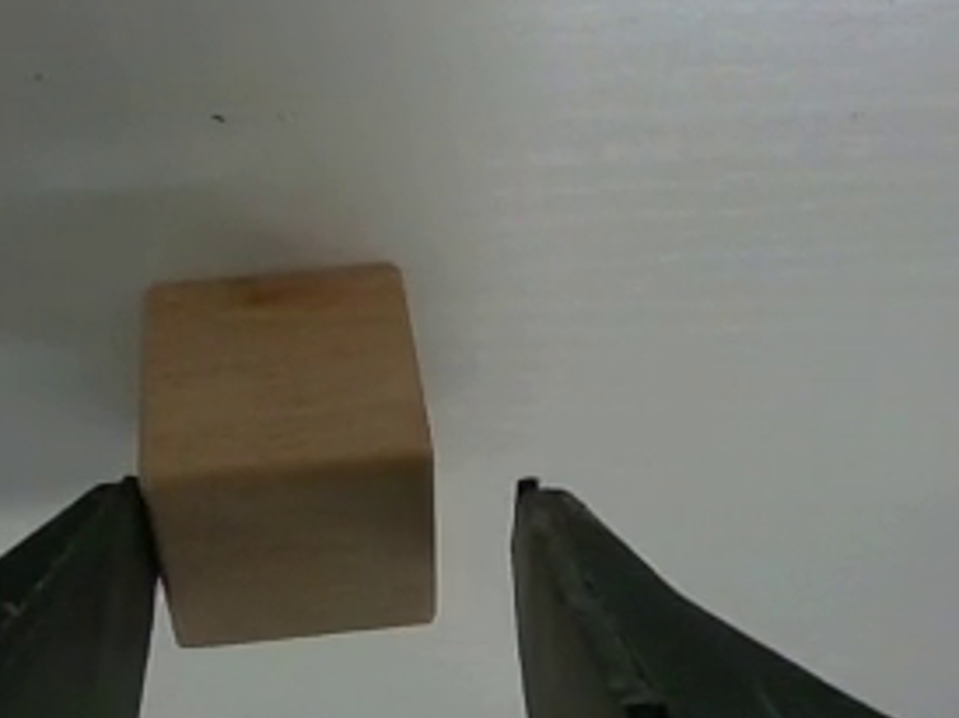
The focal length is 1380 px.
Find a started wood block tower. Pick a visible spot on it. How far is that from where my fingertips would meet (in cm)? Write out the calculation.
Where the fingertips would meet: pixel (325, 509), depth ~ 14.9 cm
Started wood block tower: pixel (285, 415), depth ~ 14.3 cm
Ahead = object depth - fingertip depth = 14.3 - 14.9 = -0.6 cm
Right of the fingertips ~ -0.4 cm
Down from the fingertips ~ -1.1 cm
Distance = sqrt(ahead**2 + right**2 + down**2) = sqrt((-0.6)**2 + (-0.4)**2 + (-1.1)**2) = 1.3 cm
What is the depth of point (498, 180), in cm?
15.3
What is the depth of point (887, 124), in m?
0.15
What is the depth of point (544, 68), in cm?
14.4
